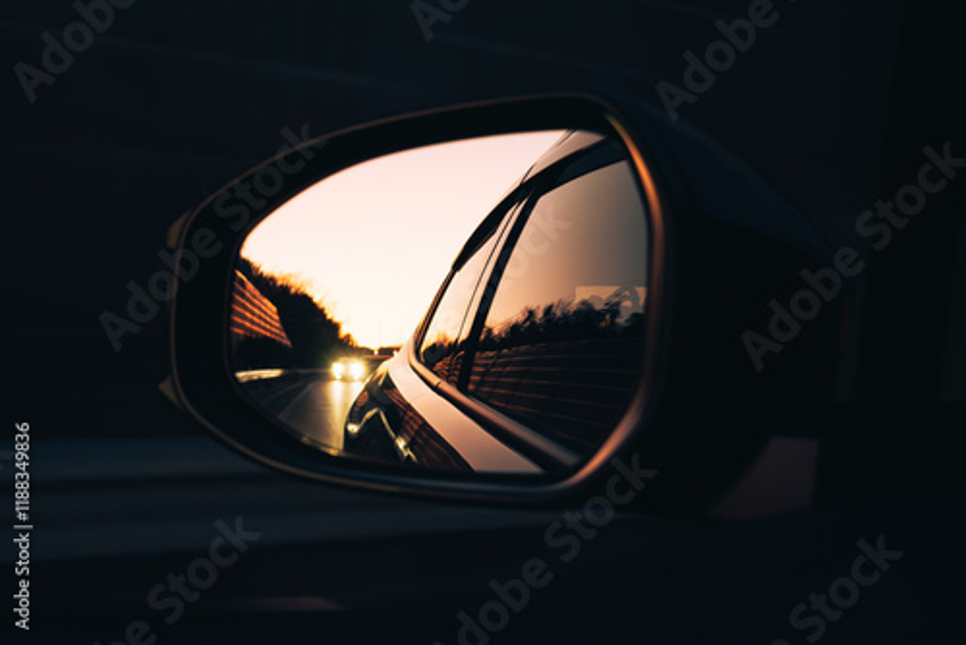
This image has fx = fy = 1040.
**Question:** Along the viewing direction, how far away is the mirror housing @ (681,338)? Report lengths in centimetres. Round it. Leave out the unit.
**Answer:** 37

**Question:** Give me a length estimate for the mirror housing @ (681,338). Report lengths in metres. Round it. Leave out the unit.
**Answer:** 0.24

